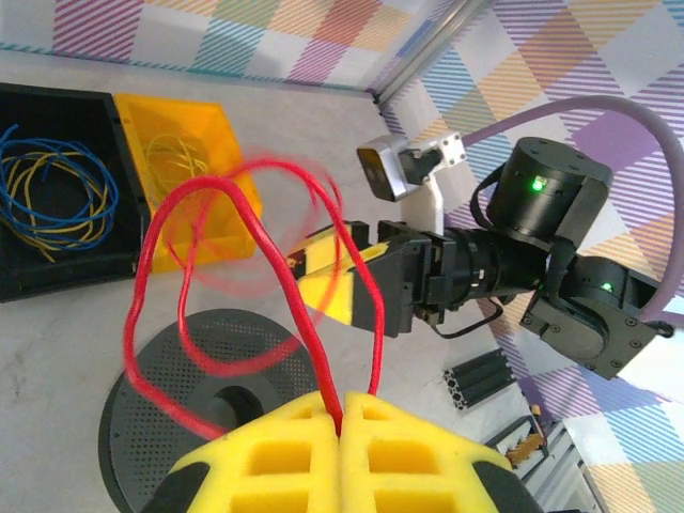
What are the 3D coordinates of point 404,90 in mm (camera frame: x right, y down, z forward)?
(143, -350, 874)

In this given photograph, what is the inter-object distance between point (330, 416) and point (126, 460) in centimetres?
30.0

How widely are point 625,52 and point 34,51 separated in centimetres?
78.9

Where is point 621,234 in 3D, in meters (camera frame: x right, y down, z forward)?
(0.447, -0.037, 0.651)

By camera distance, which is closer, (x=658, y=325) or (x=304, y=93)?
(x=658, y=325)

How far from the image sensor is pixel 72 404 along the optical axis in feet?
1.171

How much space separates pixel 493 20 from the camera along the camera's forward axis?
728mm

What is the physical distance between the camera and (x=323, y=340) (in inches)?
21.06

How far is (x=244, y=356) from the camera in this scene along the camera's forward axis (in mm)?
393

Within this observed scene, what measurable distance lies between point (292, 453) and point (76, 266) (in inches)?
14.54

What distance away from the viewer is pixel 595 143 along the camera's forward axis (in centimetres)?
65.4

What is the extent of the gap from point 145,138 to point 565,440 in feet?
2.712

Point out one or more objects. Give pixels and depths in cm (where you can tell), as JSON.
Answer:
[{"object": "translucent yellow bin", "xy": [204, 246], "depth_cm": 44.9}, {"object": "black bin", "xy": [64, 280], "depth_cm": 36.4}, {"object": "red cable", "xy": [376, 342]}]

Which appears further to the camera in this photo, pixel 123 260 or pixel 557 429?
pixel 557 429

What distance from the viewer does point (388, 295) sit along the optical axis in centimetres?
25.8

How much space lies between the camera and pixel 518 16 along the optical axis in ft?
2.288

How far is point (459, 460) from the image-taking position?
0.063 metres

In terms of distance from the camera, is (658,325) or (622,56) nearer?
(658,325)
